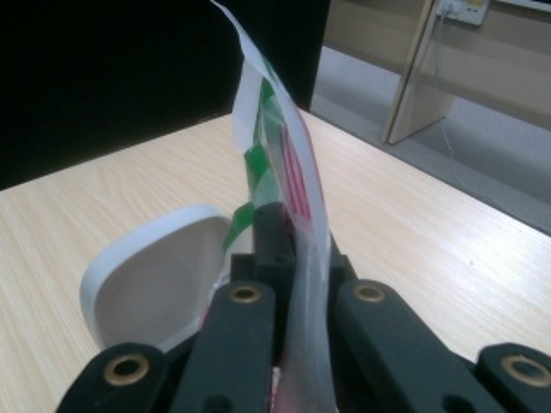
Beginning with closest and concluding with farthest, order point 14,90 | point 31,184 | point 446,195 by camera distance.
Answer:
1. point 31,184
2. point 446,195
3. point 14,90

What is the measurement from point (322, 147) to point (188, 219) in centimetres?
42.5

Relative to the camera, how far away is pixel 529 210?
5.329ft

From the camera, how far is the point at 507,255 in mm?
422

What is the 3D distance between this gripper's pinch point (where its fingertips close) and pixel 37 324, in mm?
280

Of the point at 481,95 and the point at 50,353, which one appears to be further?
the point at 481,95

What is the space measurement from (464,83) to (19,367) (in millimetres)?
1744

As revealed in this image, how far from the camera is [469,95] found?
5.209 ft

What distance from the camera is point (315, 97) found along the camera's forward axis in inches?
90.72

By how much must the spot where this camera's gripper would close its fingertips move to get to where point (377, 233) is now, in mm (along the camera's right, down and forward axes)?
(111, 23, 310)

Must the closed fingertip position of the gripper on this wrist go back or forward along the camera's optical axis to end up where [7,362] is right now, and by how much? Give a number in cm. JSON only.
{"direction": "forward", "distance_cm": 15.3}

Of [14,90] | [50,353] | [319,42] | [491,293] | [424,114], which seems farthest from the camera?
[424,114]

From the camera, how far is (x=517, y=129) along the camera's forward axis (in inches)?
85.26

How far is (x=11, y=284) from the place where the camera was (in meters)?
0.32

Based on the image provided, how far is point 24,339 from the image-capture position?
0.28 m

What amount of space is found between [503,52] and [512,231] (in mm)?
1279

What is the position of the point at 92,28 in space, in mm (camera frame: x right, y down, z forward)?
(-305, -296, 597)

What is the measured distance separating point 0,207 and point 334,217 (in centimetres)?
36.9

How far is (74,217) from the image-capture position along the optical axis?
1.267 ft

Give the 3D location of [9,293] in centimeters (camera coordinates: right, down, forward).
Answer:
(-23.2, 7.6, 30.9)

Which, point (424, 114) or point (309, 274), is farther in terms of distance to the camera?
point (424, 114)

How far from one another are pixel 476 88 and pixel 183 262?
1.71 meters

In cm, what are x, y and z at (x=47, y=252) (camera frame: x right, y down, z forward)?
(-22.2, 4.4, 34.7)

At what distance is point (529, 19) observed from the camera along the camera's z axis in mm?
1337

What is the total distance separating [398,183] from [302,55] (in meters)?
1.00

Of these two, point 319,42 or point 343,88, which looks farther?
point 343,88

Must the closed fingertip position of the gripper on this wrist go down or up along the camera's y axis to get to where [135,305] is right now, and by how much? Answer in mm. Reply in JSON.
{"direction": "down", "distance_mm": 34}
